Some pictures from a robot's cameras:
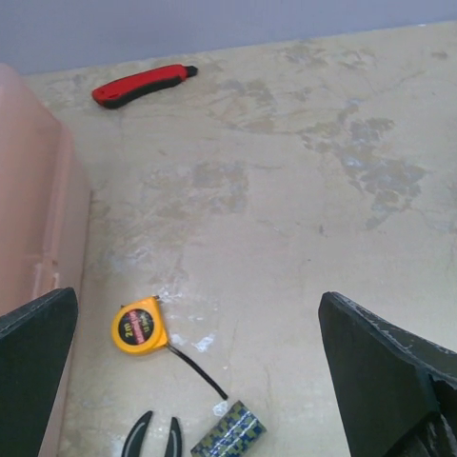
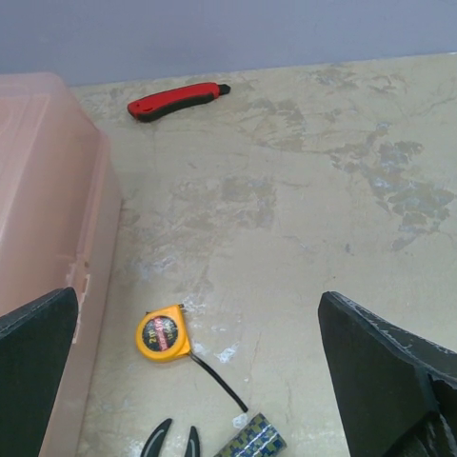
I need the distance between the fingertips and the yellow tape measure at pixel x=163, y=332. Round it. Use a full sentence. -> Right now, the yellow tape measure at pixel x=163, y=332 is 32 centimetres from the gripper tips.
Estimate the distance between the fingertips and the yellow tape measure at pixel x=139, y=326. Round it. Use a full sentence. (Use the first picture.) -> The yellow tape measure at pixel x=139, y=326 sits 32 centimetres from the gripper's fingertips.
